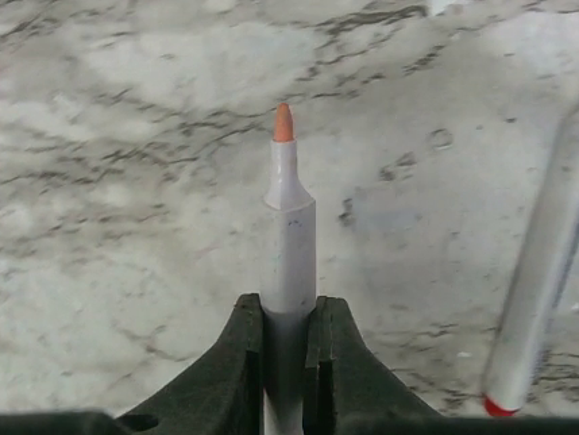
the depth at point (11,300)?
225 millimetres
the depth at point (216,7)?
176 millimetres
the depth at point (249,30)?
175 millimetres
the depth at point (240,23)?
175 millimetres
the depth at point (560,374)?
175 millimetres
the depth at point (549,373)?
176 millimetres
